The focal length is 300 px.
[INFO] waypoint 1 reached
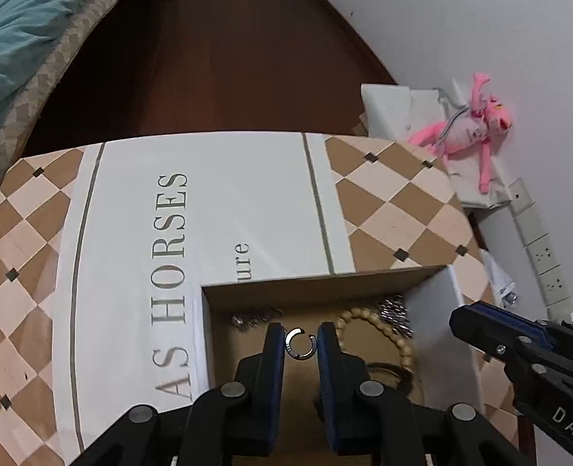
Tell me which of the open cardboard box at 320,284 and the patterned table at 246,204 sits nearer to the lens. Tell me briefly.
Looks like the open cardboard box.
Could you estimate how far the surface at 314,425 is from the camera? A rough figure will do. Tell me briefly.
192 mm from the camera.
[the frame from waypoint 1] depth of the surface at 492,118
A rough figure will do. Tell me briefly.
About 601 mm from the camera.
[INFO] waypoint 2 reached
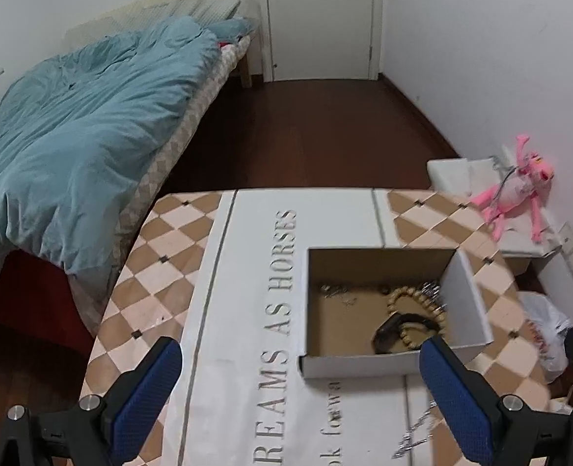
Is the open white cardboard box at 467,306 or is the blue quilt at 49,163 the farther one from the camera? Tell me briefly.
the blue quilt
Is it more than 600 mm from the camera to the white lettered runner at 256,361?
No.
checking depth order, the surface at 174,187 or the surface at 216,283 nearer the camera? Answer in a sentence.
The surface at 216,283 is in front.
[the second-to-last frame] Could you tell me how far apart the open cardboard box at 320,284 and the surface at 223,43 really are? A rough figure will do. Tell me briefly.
1376 mm
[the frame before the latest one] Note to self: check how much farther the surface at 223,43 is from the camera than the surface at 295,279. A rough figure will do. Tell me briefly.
997 mm farther.
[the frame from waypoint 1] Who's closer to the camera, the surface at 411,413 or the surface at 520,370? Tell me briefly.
The surface at 411,413, by the look of it.
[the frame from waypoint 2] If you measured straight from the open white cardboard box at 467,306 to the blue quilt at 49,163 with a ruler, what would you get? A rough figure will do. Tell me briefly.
About 601 mm apart.
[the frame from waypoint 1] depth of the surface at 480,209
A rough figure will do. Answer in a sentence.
The surface at 480,209 sits about 787 mm away.
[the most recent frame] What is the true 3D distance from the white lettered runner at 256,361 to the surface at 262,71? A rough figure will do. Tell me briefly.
~2373 mm
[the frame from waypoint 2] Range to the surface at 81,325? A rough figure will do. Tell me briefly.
440 mm, roughly.
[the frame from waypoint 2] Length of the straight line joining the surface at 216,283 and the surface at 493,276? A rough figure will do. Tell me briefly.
Around 378 mm.
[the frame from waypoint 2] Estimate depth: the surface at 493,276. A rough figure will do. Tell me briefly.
345 mm, roughly.
